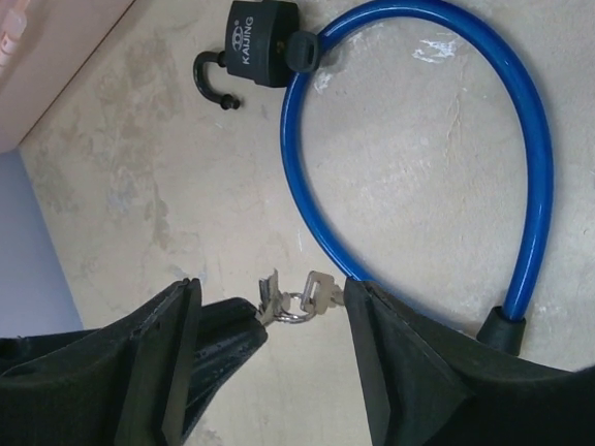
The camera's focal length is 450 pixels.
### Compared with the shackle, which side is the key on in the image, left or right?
Right

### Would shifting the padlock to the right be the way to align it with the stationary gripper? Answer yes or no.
Yes

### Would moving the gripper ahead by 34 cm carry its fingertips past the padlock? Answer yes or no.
Yes

